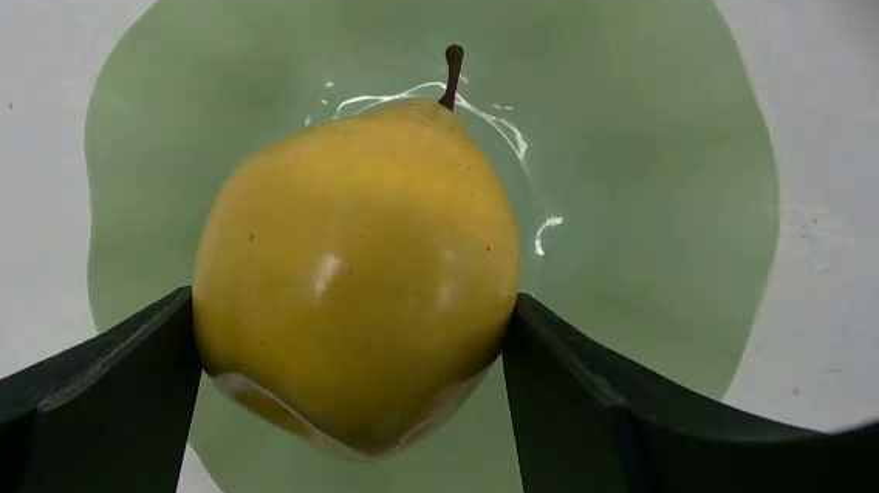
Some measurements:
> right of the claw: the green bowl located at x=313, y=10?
no
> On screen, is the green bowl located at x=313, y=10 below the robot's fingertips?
No.
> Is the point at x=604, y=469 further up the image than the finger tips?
No.
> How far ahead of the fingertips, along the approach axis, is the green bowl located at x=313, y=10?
Close to 114 mm.
